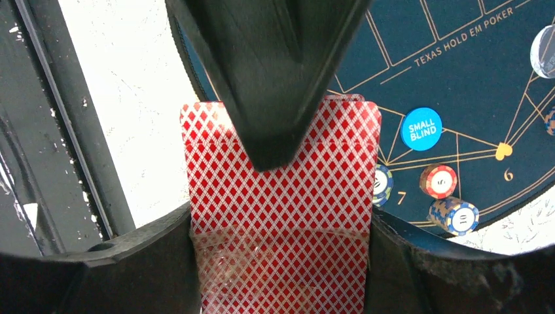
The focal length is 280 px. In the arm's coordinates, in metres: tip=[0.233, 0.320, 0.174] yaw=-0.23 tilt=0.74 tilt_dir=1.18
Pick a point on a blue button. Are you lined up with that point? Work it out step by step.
Blue button: pixel (423, 125)
Spot straight below the gripper: (278, 194)
Gap right in the image ≈ 0.190 m
Gap up in the image ≈ 0.030 m
Image right, in the arm's axes = (cos(yaw), sin(yaw)) = (cos(-0.23), sin(-0.23)) = (0.974, -0.228)
Image up, in the arm's axes = (-sin(yaw), cos(yaw)) = (0.228, 0.974)
Move = gap right × image right + gap up × image up = 0.190 × (0.974, -0.228) + 0.030 × (0.228, 0.974) = (0.192, -0.014) m
Target = tip + move = (0.233, 0.320) + (0.192, -0.014) = (0.425, 0.306) m
Distance to move = √(0.192² + (-0.014)²) = 0.193 m
Lined up (within 0.02 m)? 0.193 ≥ 0.02, so no
